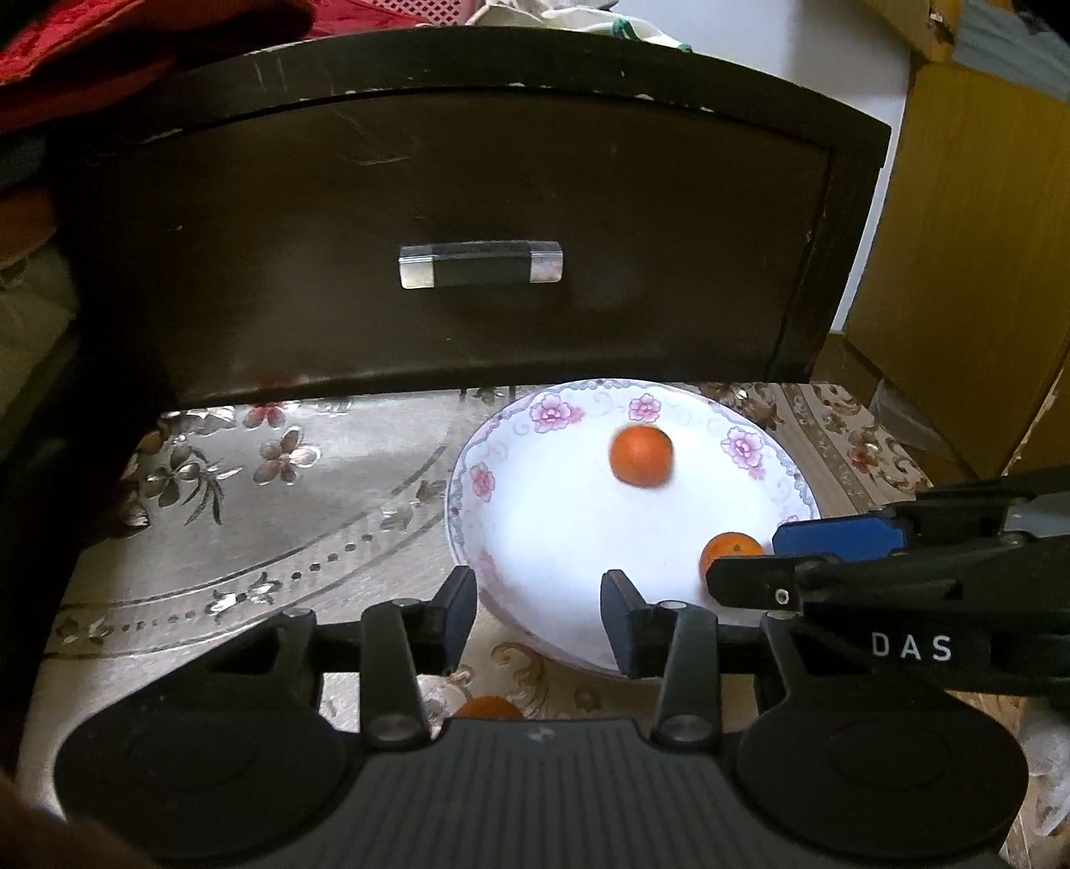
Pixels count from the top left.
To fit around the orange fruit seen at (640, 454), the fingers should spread 3.3cm.
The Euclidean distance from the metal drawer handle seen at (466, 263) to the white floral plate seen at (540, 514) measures 13.8cm.
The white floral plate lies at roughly 24.6cm from the camera.
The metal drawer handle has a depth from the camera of 25.0cm.
